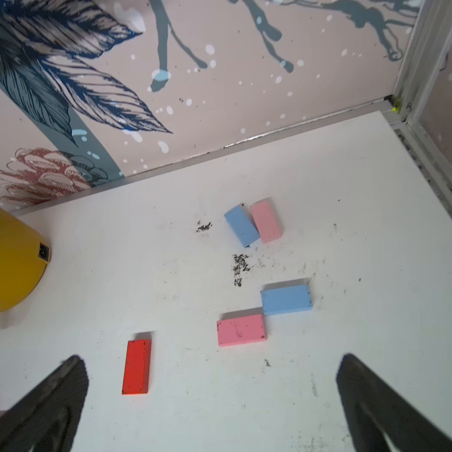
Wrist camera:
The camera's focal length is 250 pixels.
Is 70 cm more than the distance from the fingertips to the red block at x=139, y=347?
Yes
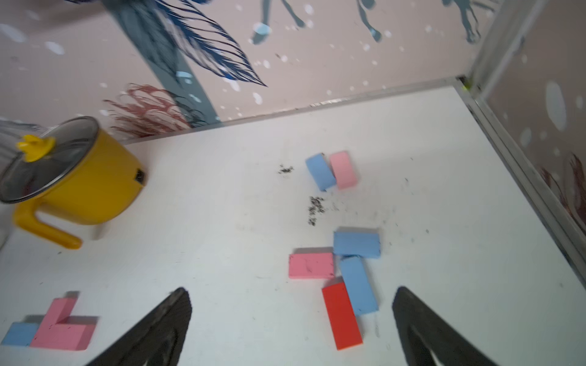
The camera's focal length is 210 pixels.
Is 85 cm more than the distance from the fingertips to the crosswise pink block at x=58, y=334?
Yes
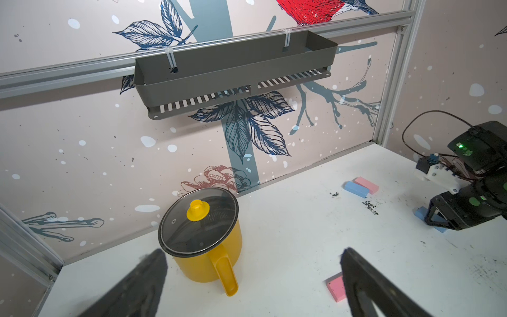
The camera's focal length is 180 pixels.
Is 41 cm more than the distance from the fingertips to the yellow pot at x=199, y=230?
Yes
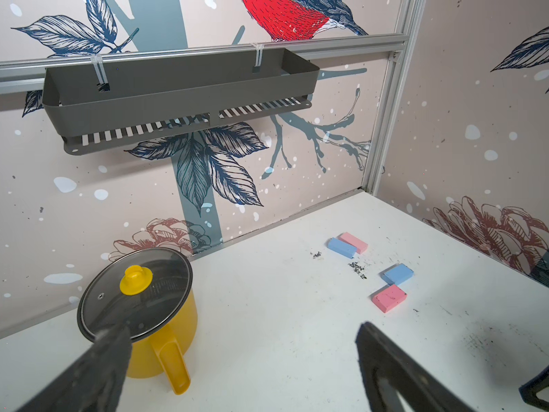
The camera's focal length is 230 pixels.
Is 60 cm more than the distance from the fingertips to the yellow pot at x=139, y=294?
Yes
